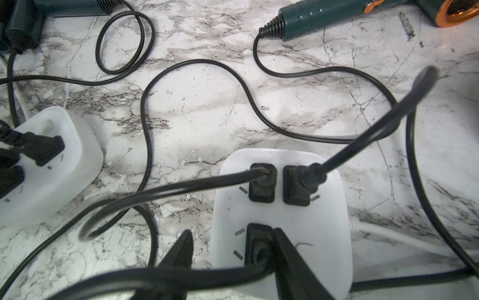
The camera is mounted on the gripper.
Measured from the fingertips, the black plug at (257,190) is 35mm away.
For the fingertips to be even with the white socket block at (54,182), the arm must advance 61mm.
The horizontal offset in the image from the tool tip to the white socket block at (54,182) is 168mm to the left.
